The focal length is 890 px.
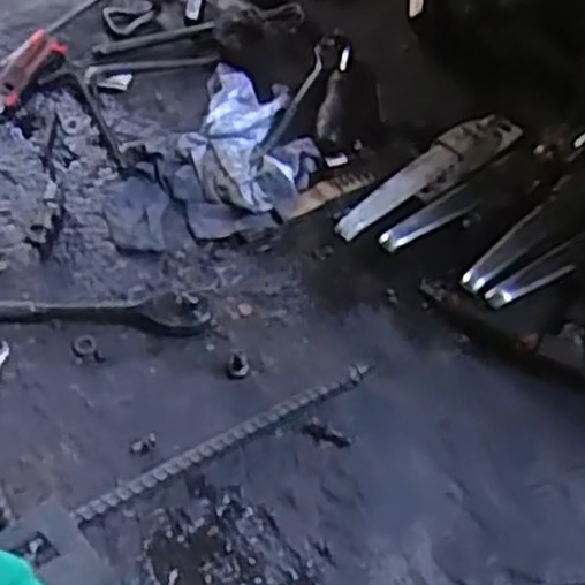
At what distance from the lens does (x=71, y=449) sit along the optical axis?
76.0 centimetres

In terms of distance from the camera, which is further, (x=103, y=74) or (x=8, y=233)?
(x=103, y=74)

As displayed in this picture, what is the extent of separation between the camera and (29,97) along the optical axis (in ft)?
3.368

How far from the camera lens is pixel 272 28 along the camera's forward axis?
1127mm

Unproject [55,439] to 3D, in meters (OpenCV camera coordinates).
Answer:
(-0.204, 0.127, 0.766)

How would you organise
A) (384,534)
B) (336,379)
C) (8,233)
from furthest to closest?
(8,233) → (336,379) → (384,534)

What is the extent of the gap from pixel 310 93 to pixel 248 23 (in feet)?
0.492

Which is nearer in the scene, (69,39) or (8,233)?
(8,233)

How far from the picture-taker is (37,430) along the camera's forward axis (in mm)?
770

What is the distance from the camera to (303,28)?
1133mm

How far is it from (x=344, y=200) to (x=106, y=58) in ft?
1.214

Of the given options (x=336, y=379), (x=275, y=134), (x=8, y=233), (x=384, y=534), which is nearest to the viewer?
(x=384, y=534)

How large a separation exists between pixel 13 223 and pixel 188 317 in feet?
0.712

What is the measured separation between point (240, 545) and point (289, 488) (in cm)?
6.5

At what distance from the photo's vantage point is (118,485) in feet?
2.411

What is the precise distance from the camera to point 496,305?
0.866 meters

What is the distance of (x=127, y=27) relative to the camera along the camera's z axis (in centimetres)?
110.9

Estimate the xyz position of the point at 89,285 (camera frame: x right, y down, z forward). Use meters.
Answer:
(-0.198, -0.007, 0.866)

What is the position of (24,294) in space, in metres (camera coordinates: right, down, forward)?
(-0.257, 0.002, 0.852)

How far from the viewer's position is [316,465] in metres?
0.770

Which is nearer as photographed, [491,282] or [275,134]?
[491,282]

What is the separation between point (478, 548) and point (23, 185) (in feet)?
1.938

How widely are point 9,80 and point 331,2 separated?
0.421m
